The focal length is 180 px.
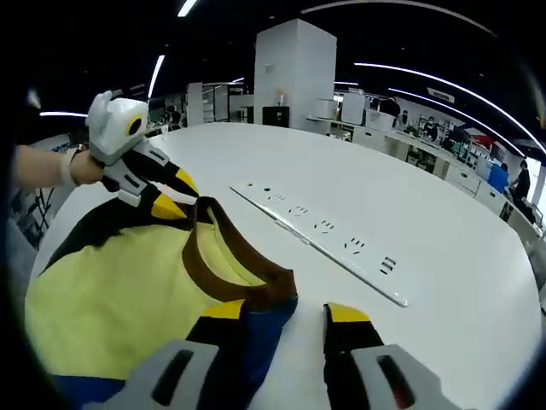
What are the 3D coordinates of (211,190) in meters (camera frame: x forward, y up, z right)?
(0.281, 0.049, -0.119)

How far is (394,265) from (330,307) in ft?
0.352

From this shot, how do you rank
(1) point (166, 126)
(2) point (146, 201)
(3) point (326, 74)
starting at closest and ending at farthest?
(2) point (146, 201), (1) point (166, 126), (3) point (326, 74)

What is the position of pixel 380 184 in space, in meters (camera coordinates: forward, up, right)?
(0.324, 0.071, 0.200)

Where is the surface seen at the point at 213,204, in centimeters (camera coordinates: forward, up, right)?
(21.1, 1.9, -8.6)

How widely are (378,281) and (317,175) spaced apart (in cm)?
24.2

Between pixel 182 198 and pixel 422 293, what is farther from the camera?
pixel 182 198

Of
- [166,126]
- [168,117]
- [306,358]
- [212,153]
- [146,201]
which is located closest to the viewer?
[306,358]

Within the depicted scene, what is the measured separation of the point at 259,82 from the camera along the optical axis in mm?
2391

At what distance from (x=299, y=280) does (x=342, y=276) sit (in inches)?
1.56

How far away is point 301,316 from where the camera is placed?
12.1 cm

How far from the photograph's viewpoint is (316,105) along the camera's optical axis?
2.077 meters

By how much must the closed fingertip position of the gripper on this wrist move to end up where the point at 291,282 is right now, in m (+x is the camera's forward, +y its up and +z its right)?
(0.005, 0.007, -0.005)

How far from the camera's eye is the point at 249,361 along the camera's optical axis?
8.2 centimetres

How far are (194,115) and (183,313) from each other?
260.33 inches

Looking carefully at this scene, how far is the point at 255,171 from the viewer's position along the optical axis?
13.69 inches

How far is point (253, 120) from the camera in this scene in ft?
9.638

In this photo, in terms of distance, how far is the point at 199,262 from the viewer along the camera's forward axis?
152 mm

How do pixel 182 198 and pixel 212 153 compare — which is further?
pixel 212 153

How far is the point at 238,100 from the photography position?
508.2 cm

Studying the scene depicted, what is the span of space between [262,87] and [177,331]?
326.4cm

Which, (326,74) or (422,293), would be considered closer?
(422,293)

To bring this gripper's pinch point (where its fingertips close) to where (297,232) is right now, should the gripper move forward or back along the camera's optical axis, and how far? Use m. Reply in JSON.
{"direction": "forward", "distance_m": 0.071}

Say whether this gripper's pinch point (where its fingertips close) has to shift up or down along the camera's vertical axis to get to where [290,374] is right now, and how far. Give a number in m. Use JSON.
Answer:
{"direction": "down", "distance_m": 0.044}

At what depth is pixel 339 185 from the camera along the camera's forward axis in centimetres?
30.5

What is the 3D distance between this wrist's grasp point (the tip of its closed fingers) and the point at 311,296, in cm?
1.6

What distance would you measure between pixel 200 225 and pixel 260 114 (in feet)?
10.145
